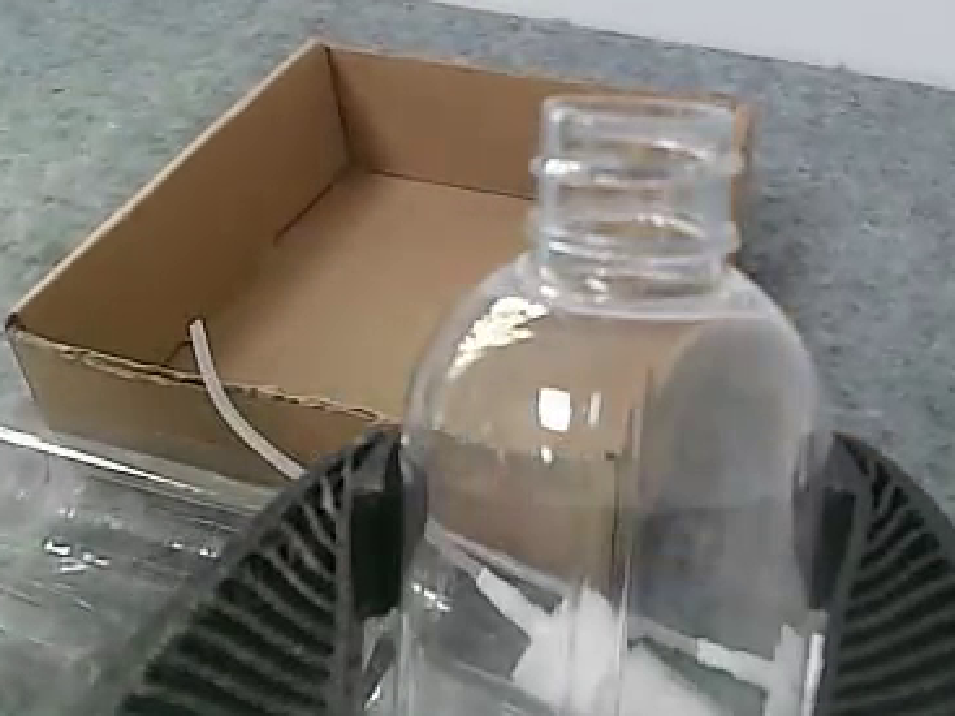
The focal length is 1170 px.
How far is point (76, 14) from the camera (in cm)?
52.8
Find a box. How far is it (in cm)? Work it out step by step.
Pixel: (365, 251)
Edge pixels: (114, 443), (516, 76)
Span in the image = sqrt((516 - 114)^2 + (443 - 76)^2) = 544 px
Actual span ≈ 16.7 cm
Depth = focal length * actual span / span in the image = 1170 * 16.7 / 544 = 35.9 cm
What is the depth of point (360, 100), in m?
0.403
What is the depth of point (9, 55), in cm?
49.5
